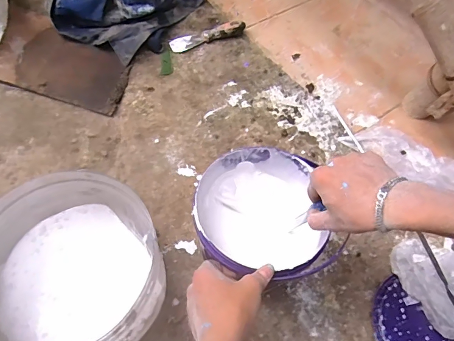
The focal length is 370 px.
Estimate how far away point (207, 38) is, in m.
0.91
